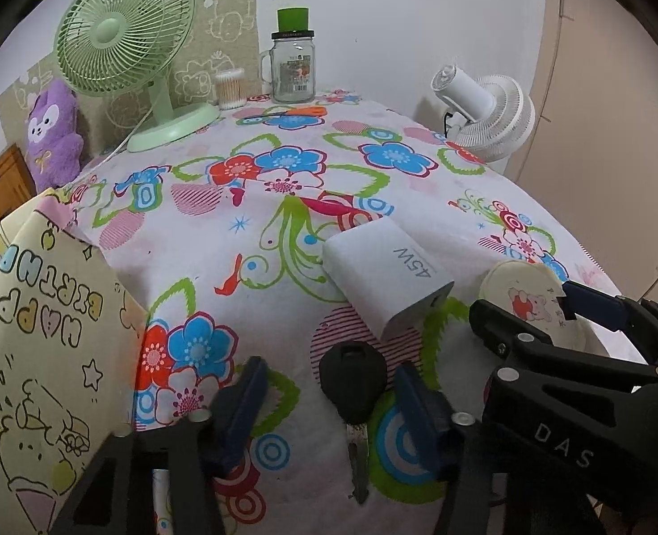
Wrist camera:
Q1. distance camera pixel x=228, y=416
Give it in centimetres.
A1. Around 7.4 centimetres

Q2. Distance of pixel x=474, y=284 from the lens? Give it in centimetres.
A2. Around 15.6 centimetres

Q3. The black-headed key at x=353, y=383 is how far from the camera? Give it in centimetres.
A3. Around 11.2 centimetres

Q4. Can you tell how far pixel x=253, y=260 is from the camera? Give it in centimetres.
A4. Around 16.6 centimetres

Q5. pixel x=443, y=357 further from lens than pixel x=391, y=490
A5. Yes

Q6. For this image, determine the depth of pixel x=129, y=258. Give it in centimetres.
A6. Around 17.0 centimetres

